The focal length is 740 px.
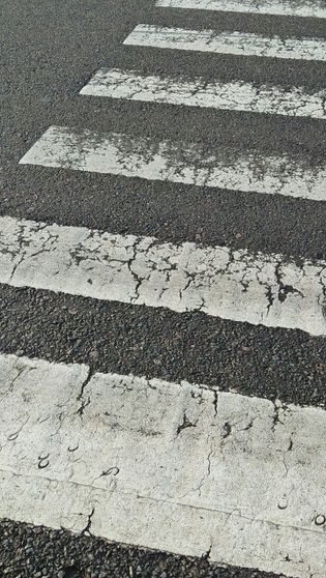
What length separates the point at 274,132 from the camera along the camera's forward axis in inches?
182

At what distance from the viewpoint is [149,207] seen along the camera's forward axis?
154 inches

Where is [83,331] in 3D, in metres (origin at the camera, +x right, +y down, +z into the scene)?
(-0.33, 0.18, 3.13)

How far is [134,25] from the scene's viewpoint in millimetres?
6185

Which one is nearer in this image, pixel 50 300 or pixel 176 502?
pixel 176 502

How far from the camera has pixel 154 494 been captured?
2486mm

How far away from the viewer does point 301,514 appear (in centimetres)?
242

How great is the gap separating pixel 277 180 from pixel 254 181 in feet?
0.45

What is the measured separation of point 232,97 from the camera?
5.01m

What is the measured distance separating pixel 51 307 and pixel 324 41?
381cm

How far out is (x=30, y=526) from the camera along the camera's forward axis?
7.90 ft

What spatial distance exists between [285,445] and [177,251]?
1253mm

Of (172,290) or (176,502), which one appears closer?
(176,502)

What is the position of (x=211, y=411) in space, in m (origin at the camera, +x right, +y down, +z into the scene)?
(0.18, 0.45, 2.78)

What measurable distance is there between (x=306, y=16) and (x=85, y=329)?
4459 millimetres

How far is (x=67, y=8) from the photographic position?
6.56 m

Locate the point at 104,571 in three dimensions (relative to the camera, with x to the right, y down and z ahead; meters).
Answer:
(-0.18, 0.84, 2.30)

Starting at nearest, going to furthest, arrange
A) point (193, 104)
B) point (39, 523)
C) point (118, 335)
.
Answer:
1. point (39, 523)
2. point (118, 335)
3. point (193, 104)

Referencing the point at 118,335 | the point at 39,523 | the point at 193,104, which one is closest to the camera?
the point at 39,523

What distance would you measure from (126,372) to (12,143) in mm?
2125

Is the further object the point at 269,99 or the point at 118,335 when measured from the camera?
the point at 269,99

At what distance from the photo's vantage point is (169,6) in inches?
258

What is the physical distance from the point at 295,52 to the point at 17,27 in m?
2.39
